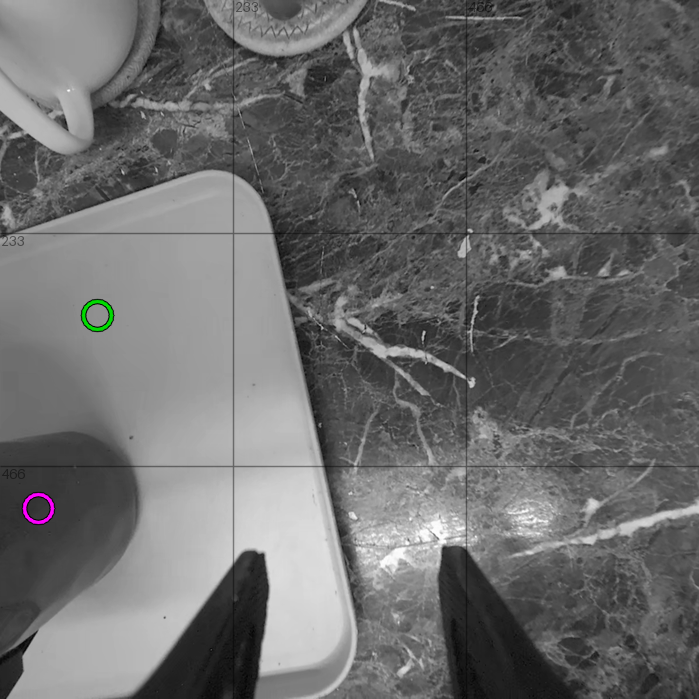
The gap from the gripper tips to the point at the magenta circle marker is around 0.15 m.
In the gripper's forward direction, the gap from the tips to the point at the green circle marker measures 0.16 m.
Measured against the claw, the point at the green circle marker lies left.
